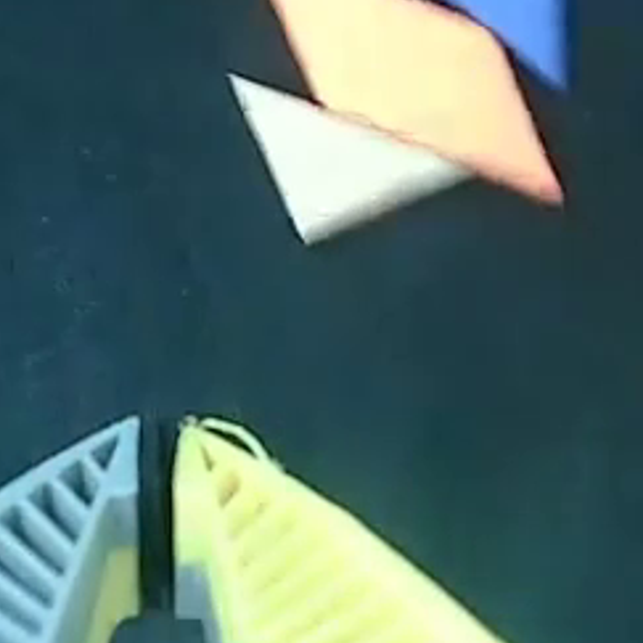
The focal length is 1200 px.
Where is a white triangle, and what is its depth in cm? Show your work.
Position in the image: (329, 165)
Opposite edges: (304, 241), (351, 123)
Apparent span = sqrt((351 - 304)^2 + (241 - 123)^2) = 127 px
Actual span ≈ 2.5 cm
Distance from the camera = focal length * actual span / apparent span = 1200 * 2.5 / 127 = 23.6 cm
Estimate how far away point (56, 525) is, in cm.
11.3
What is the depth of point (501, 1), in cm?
23.3
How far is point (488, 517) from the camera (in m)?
0.239
